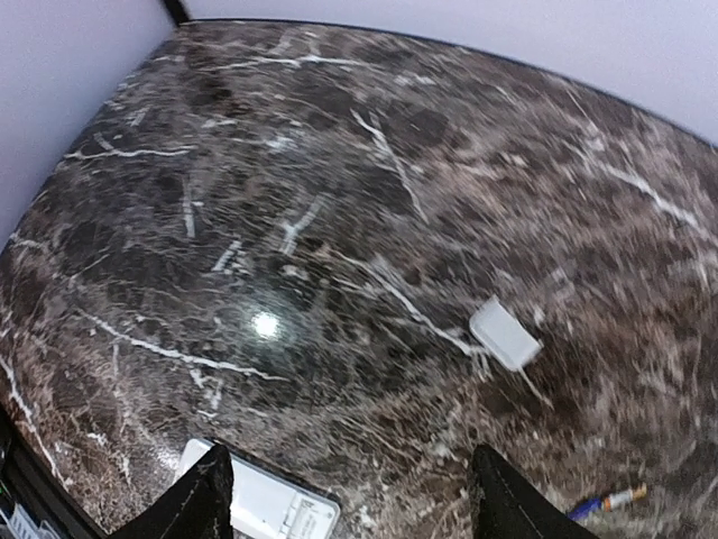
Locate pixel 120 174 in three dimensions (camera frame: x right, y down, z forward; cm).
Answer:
(-30.9, -12.9, 44.7)

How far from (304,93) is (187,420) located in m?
0.391

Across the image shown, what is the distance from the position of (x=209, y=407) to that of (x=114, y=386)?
0.116 meters

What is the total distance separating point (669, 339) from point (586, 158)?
20.7cm

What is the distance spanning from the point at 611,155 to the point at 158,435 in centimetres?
55.0

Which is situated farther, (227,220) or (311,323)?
(227,220)

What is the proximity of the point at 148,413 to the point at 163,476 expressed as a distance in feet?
0.202

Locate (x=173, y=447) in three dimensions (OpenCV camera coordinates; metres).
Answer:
(-0.159, 0.160, 0.298)

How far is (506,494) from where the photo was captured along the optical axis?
0.067 meters

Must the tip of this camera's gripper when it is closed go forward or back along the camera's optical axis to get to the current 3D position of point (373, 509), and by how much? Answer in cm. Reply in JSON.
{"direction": "forward", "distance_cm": 16.5}

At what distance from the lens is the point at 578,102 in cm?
38.3

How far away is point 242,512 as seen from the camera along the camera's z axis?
0.253m

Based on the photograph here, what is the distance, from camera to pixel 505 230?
1.093 ft

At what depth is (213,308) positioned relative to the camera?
347 millimetres

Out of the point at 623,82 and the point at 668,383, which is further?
the point at 623,82

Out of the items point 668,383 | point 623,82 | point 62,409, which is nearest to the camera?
point 668,383

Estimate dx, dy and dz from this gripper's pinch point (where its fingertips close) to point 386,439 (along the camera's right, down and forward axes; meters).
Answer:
(0.029, 0.080, 0.186)

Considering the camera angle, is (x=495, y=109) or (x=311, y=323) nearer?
(x=311, y=323)

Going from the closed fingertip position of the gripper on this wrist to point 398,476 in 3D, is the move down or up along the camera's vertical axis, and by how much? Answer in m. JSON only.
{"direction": "down", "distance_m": 0.107}

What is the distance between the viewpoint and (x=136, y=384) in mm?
327

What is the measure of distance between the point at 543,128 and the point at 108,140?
1.963 ft

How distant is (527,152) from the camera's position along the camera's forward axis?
0.363 meters

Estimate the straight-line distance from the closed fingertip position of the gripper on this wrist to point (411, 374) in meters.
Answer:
0.212

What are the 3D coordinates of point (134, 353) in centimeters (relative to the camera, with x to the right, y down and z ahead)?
(-21.6, 8.3, 34.1)

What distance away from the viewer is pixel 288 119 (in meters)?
0.429

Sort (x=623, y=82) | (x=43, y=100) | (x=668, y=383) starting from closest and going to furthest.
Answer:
(x=668, y=383) → (x=623, y=82) → (x=43, y=100)

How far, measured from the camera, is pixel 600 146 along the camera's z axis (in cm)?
35.5
